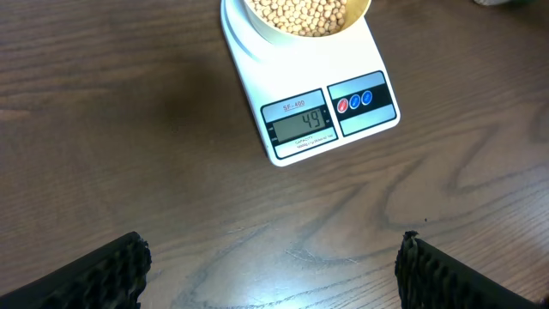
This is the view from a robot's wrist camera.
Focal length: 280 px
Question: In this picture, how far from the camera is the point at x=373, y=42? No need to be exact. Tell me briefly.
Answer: 30 cm from the camera.

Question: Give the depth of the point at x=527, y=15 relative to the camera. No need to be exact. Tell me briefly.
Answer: Maybe 37 cm.

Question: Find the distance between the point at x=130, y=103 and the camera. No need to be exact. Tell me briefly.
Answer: About 27 cm.

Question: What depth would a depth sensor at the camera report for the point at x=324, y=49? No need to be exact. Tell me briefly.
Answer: 29 cm, roughly.

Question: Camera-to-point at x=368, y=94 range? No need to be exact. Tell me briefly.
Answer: Estimated at 29 cm.

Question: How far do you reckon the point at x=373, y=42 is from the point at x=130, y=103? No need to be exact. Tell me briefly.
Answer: I get 26 cm.

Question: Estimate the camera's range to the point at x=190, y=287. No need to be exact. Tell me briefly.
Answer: 26 cm from the camera.

